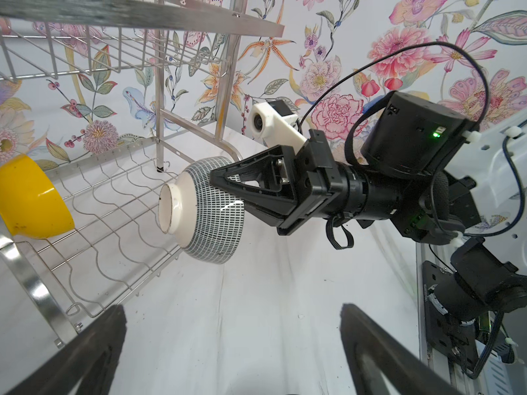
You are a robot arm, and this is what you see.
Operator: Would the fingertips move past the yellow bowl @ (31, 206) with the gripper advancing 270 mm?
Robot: Yes.
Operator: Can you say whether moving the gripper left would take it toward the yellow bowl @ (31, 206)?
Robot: Yes.
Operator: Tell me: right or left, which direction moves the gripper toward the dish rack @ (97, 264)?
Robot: left
